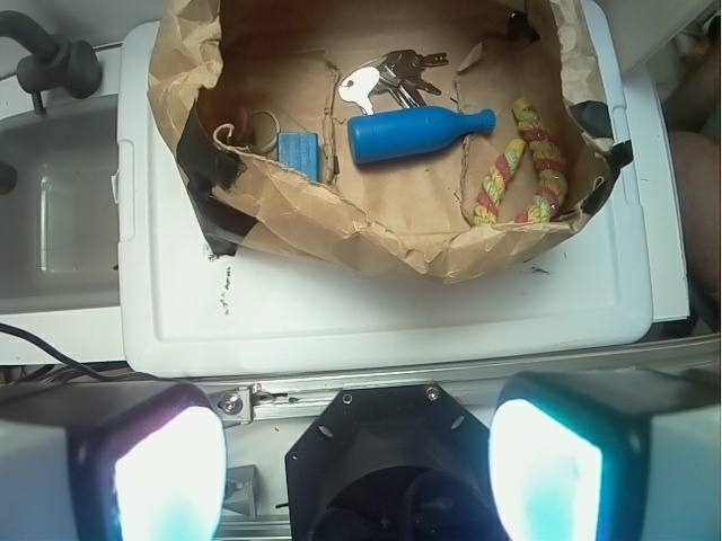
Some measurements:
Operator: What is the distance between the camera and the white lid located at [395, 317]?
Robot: 27.5 cm
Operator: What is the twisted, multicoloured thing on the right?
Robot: a piece of rope
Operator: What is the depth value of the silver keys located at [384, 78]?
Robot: 28.4 cm
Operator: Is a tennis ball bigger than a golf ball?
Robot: Yes, a tennis ball is bigger than a golf ball.
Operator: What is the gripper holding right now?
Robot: nothing
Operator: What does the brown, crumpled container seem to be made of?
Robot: paper
